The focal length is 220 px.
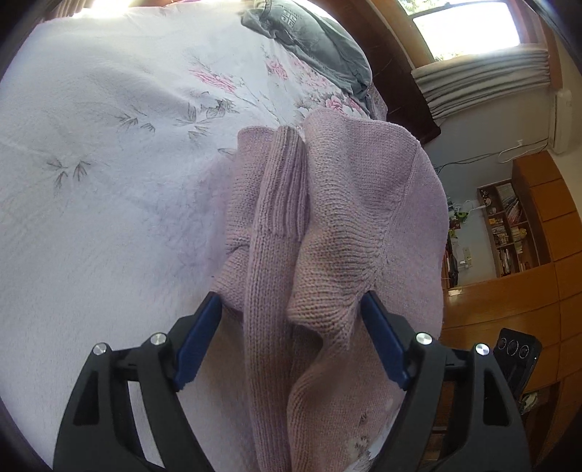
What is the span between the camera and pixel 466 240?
2.170 meters

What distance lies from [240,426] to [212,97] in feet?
0.931

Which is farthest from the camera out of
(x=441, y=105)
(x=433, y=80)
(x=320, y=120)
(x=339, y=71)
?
(x=441, y=105)

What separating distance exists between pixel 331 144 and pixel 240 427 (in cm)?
18.4

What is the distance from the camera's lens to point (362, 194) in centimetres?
14.3

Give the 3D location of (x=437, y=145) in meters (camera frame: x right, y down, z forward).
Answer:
(1.408, -0.906, 1.699)

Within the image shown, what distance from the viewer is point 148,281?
10.5cm

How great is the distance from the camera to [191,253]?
0.128 metres

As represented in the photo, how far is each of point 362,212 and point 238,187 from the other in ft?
0.259

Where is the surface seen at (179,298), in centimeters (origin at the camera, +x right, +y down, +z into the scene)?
(-6.4, 3.4, 11.3)

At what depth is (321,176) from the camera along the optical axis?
0.121 m

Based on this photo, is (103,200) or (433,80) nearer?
(103,200)

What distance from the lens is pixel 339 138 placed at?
142mm

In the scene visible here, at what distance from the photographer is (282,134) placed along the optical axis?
0.129 m

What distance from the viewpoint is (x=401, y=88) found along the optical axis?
4.045ft

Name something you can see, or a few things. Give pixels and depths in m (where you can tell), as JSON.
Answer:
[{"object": "white floral bedspread", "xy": [109, 182], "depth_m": 0.105}, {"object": "lilac-pink knitted sweater", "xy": [327, 225], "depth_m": 0.110}, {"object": "bookshelf", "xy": [509, 232]}]

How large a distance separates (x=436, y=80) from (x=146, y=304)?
1892 mm

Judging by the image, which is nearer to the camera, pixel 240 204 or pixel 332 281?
pixel 332 281
